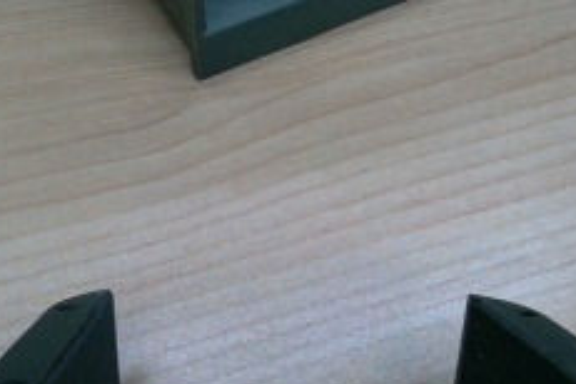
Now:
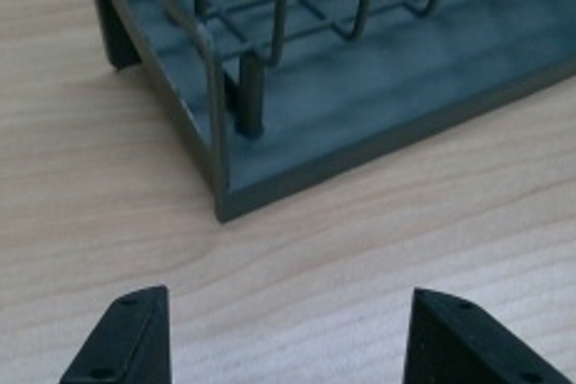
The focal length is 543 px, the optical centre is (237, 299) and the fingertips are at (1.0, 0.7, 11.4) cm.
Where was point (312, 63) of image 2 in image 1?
out of view
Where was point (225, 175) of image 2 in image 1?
[199, 16]
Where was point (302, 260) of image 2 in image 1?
[293, 114]
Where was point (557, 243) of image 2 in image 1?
out of view
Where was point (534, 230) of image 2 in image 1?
[560, 78]
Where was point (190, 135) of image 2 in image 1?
out of view
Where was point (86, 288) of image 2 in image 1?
[42, 148]
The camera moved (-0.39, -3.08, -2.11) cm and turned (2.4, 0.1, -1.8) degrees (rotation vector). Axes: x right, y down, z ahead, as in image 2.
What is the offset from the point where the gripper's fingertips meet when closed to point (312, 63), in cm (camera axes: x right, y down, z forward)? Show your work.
Same point in image 1: out of view, so can't triangulate
Estimated depth ≈ 18.7 cm
Right of the camera = (x − centre x) × depth ÷ focal length = (312 − 237) × 18.7 ÷ 543 = 2.6 cm
Down from the camera = (y − centre y) × depth ÷ focal length = (63 − 299) × 18.7 ÷ 543 = -8.1 cm
From the fingertips = (right, down, depth) − fingertips = (2.6, -8.1, 18.7) − (1.0, 0.7, 11.4) = (1.6, -8.8, 7.3) cm
Between the fingers? no
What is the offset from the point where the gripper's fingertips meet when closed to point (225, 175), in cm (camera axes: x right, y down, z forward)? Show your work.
Same point in image 1: (199, 16)
Lens distortion: small
Corrected for the turn = (199, 16) rotated by (-2.4, -0.1, 1.8) degrees = (207, 43)
Disparity in y = 43 − 175 = -132 px
Pixels from centre = 43 − 299 = -256 px
Depth = (focal length × move down − pixels from centre × move ahead) ÷ disparity = (543 × (-3.08) − (-256) × (-2.11)) ÷ (-132) = (-1672.44 − 540.16) ÷ (-132) = -2212.6 ÷ (-132) = 16.8 cm
Right of the camera = (x − centre x) × depth ÷ focal length = (225 − 237) × 16.8 ÷ 543 = -0.4 cm
Down from the camera = (y − centre y) × depth ÷ focal length = (175 − 299) × 16.8 ÷ 543 = -3.8 cm
From the fingertips = (right, down, depth) − fingertips = (-0.4, -3.8, 16.8) − (1.0, 0.7, 11.4) = (-1.4, -4.5, 5.4) cm
Between the fingers? no
